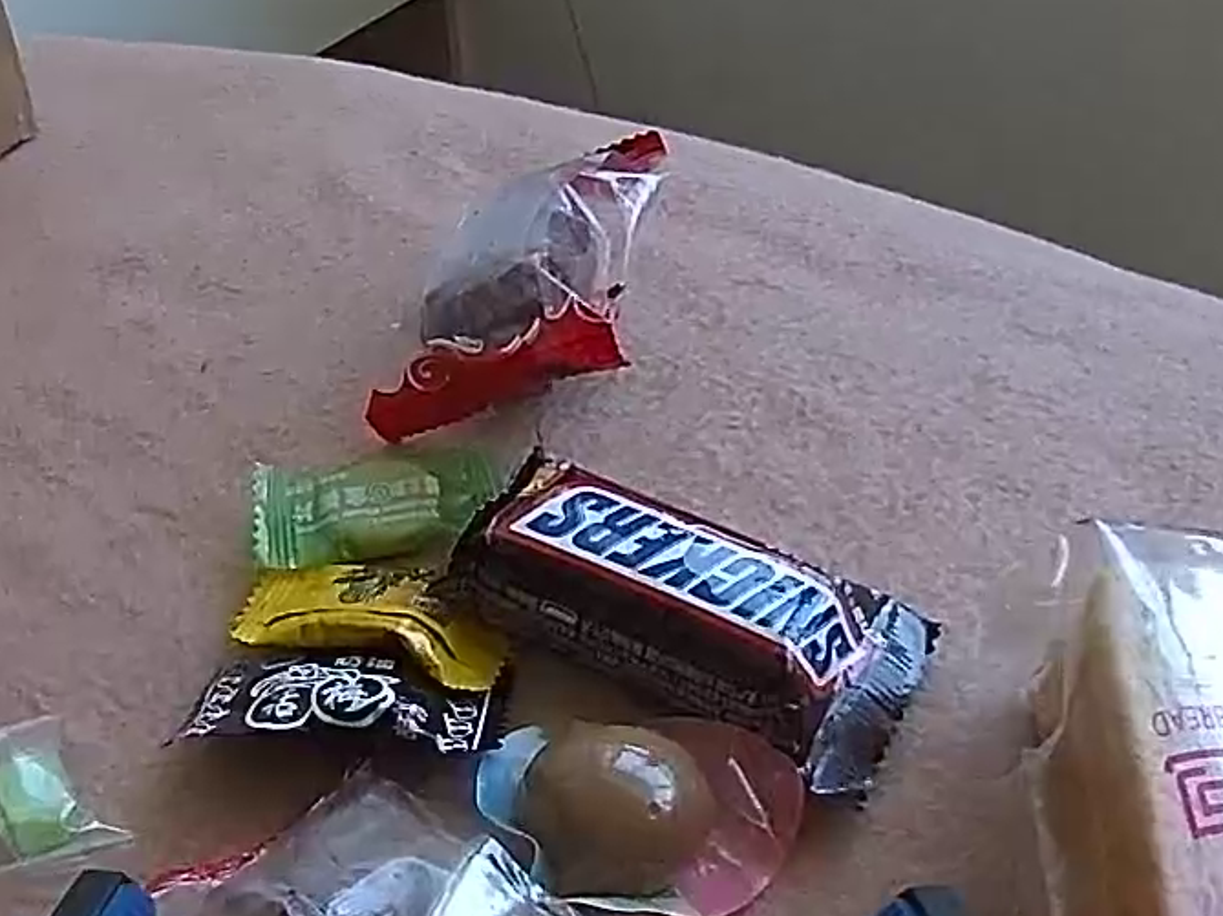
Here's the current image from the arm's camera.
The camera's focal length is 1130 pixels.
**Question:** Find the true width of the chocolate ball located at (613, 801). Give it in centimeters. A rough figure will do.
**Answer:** ~3cm

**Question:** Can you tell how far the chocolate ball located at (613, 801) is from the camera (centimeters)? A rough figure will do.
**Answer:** ~15cm

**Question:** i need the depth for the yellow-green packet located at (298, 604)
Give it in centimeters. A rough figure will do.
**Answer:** ~18cm

